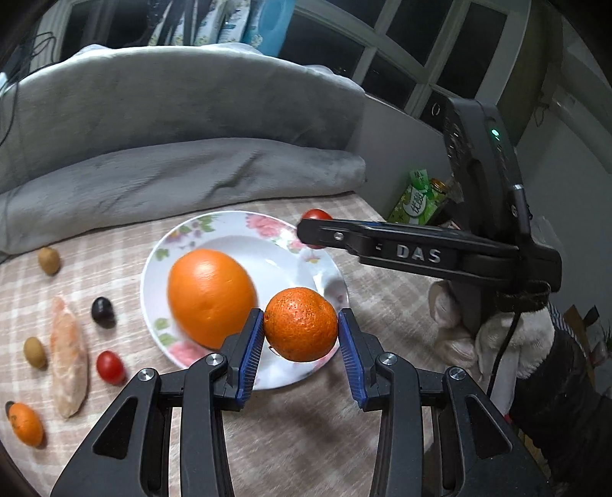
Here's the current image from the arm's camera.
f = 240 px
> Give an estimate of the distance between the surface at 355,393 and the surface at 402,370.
1.9 centimeters.
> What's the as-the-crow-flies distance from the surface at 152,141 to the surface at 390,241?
28.4 centimeters.
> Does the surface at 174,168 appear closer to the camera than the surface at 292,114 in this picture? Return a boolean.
True
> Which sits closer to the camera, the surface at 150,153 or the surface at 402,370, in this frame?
The surface at 402,370.
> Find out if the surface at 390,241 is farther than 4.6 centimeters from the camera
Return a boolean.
True
